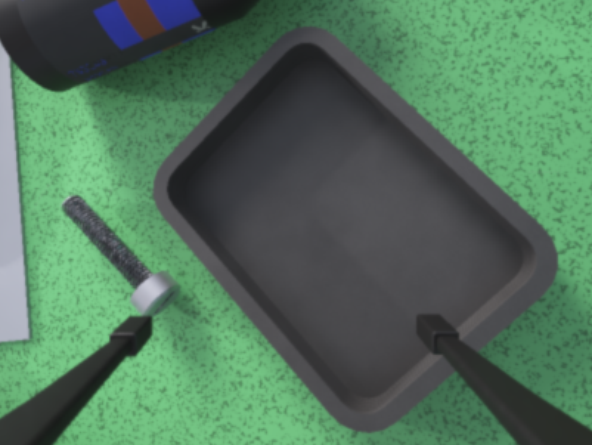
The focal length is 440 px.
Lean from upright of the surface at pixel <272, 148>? approximately 90 deg
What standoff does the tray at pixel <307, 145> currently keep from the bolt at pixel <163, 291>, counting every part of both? approximately 0.021 m
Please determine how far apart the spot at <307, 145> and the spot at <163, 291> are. approximately 0.098 m
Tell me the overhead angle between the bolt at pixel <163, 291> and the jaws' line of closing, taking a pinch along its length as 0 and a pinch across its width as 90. approximately 43 deg
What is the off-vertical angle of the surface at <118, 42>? approximately 20 deg
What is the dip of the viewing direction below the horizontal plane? approximately 77 deg
